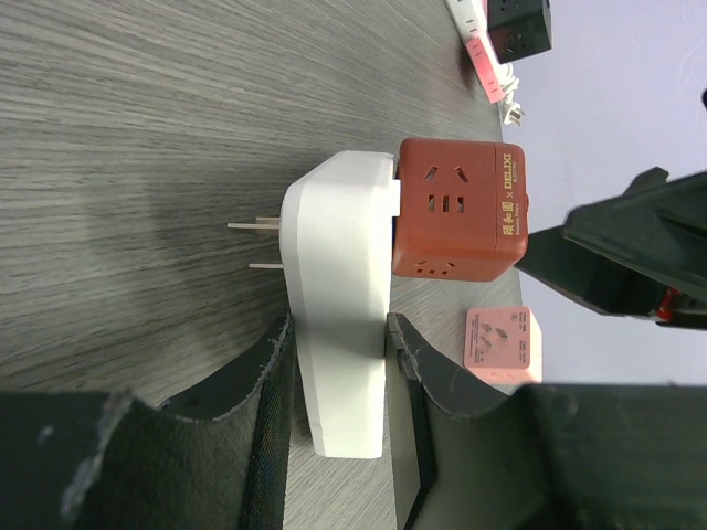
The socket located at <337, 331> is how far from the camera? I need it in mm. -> 145 millimetres
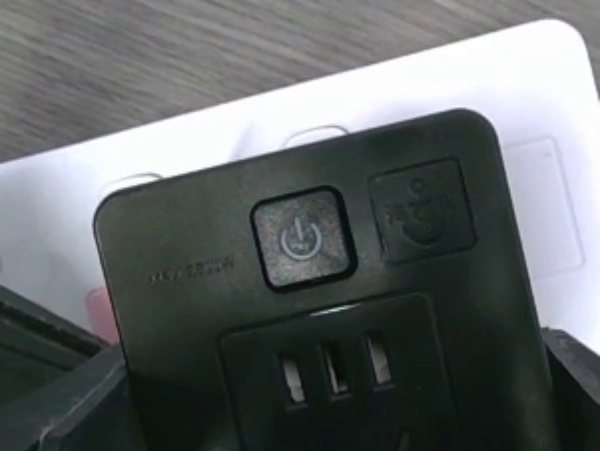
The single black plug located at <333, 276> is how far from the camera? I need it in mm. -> 108 millimetres
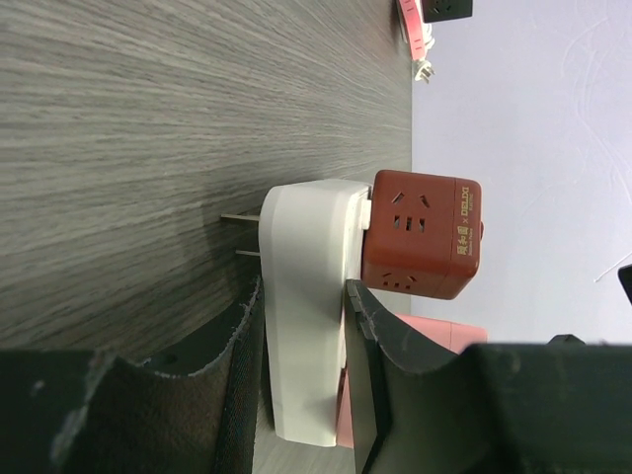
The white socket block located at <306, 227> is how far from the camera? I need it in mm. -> 128 millimetres
